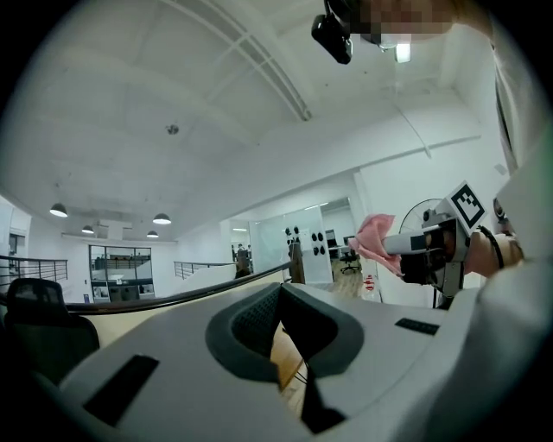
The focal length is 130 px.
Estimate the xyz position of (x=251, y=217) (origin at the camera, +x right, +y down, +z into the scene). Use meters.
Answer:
(-0.995, -0.091, 4.918)

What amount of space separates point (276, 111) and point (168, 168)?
10.290ft

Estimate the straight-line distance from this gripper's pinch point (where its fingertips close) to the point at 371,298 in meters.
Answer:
2.072

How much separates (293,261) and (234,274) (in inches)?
57.85

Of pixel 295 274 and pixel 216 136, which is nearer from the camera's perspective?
pixel 295 274

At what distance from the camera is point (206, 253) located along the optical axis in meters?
3.990

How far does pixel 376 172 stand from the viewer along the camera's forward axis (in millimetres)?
1499

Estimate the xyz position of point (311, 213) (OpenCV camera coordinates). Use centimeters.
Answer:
(108.1, -18.8, 411.1)

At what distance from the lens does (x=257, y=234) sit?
5004 millimetres

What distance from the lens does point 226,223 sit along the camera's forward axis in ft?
12.842

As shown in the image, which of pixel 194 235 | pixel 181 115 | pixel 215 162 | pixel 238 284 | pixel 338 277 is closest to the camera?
pixel 238 284

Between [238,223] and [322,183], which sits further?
[238,223]

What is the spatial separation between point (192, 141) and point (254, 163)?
5.021ft

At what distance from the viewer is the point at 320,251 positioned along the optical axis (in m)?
3.764

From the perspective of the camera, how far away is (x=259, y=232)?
5.039 meters

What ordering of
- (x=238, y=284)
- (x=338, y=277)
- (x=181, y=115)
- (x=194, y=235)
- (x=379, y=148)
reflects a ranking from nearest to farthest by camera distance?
(x=238, y=284)
(x=379, y=148)
(x=181, y=115)
(x=338, y=277)
(x=194, y=235)

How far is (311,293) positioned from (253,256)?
15.679ft

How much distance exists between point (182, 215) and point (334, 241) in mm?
5748

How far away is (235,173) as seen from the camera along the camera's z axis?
9.946 ft

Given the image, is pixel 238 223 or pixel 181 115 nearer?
pixel 181 115

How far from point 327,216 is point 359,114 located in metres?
3.170

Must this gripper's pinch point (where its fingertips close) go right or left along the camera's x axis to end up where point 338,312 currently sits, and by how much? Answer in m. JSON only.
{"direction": "right", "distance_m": 0.024}

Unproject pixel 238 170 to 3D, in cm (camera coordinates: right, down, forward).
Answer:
(-97.1, -119.8, 299.3)

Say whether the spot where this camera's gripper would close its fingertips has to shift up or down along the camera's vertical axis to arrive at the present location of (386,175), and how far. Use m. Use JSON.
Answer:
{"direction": "up", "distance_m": 0.651}

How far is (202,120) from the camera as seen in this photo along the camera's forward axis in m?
1.934

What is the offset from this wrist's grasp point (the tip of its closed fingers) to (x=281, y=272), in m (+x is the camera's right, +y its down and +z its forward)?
(0.033, 0.589, 1.401)

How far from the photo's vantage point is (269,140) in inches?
100.61
